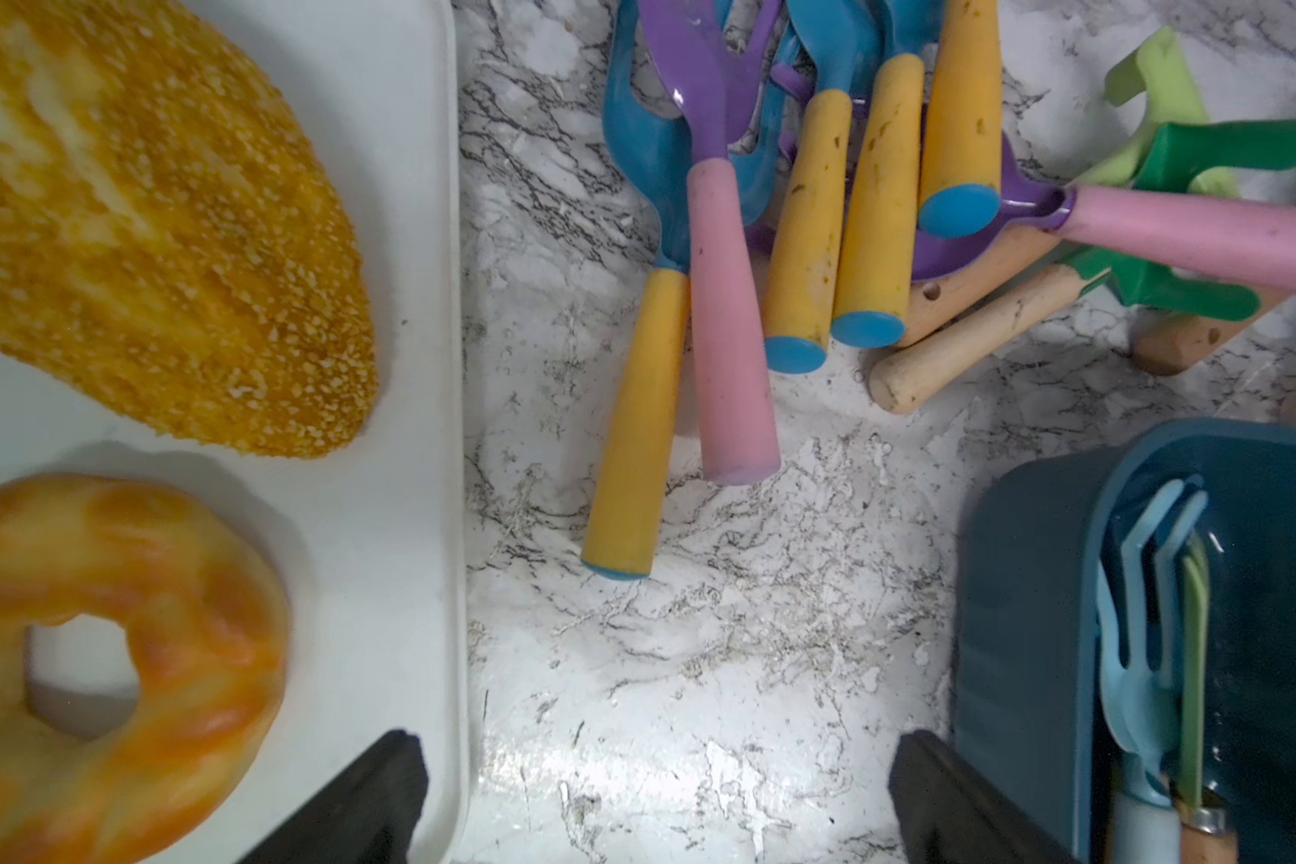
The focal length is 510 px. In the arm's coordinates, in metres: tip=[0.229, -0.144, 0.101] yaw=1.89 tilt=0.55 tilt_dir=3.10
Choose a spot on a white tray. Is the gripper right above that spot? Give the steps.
White tray: at (351, 518)
Spot straight below the gripper: (592, 621)
Gap right in the picture ≈ -0.082 m
Gap up in the picture ≈ 0.036 m
Picture right, in the arm's axes = (cos(yaw), sin(yaw)) = (cos(1.89), sin(1.89)) = (-0.314, 0.949)
Picture up, in the arm's axes = (-sin(yaw), cos(yaw)) = (-0.949, -0.314)
Move = gap right × picture right + gap up × picture up = -0.082 × (-0.314, 0.949) + 0.036 × (-0.949, -0.314) = (-0.008, -0.089) m
Goal = tip + move = (0.229, -0.144) + (-0.008, -0.089) = (0.221, -0.233) m
Distance to move = √((-0.008)² + (-0.089)²) = 0.089 m
Lined up (within 0.02 m)? 0.089 ≥ 0.02, so no
